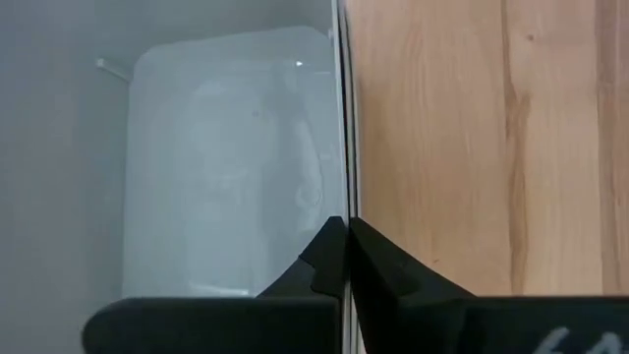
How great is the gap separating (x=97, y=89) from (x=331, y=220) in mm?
216

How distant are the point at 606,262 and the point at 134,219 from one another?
31.2cm

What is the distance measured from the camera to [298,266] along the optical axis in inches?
2.78

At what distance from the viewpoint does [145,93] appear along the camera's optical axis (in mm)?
239

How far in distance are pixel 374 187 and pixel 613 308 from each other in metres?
0.179

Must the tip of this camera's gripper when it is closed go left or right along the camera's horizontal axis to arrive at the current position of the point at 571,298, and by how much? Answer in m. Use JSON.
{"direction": "right", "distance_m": 0.019}

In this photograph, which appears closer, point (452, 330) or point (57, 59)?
point (452, 330)

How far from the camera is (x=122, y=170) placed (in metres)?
0.240

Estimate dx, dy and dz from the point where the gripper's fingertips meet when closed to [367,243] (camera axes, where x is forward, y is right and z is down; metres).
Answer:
(-0.026, 0.003, -0.002)

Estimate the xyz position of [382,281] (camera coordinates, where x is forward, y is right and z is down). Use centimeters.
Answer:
(6.6, 1.4, 2.1)

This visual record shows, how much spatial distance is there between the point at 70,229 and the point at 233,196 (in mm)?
109

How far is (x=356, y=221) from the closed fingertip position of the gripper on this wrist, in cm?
1.0

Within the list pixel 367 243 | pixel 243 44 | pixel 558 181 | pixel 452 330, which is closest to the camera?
pixel 452 330

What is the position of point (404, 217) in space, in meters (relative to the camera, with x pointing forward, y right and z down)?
(0.209, 0.057, 0.024)

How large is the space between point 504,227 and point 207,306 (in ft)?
0.671

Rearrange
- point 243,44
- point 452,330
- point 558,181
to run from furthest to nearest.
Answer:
point 243,44 → point 558,181 → point 452,330

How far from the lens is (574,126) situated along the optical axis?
183 millimetres

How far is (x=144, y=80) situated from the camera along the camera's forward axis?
0.239 metres

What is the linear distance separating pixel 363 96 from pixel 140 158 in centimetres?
17.2

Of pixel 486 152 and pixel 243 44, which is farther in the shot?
pixel 243 44

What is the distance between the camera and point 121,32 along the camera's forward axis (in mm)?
220

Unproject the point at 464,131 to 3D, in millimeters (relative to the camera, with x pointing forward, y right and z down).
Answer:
(198, 92, -31)

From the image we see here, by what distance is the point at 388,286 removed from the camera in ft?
0.206

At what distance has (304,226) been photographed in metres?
0.212

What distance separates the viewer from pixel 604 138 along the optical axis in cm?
17.9

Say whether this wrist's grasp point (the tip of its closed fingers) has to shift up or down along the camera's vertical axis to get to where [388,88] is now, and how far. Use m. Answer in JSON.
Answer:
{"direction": "up", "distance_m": 0.080}
